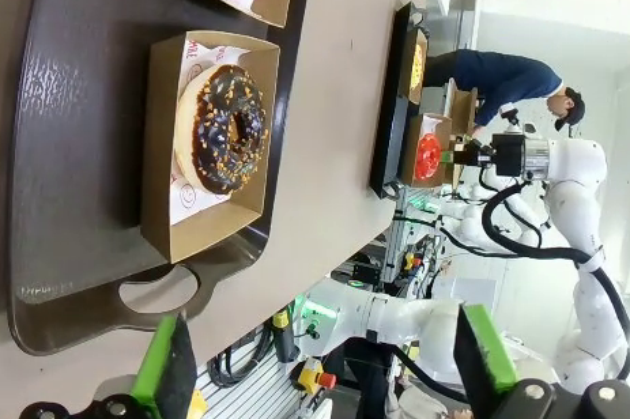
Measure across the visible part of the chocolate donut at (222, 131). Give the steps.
Actual size ≈ 8.9 cm
Opposite edges: (221, 65), (221, 193)
Size in pixels = 193 - 65 = 128 px
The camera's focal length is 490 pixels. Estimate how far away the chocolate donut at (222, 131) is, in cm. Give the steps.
Depth = focal length · actual size / size in pixels = 490 · 8.9 / 128 = 34.1 cm
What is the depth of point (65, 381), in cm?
25.3
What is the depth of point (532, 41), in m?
4.54
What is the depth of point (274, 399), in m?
1.03
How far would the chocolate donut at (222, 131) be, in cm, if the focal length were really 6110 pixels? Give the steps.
Depth = focal length · actual size / size in pixels = 6110 · 8.9 / 128 = 424.8 cm
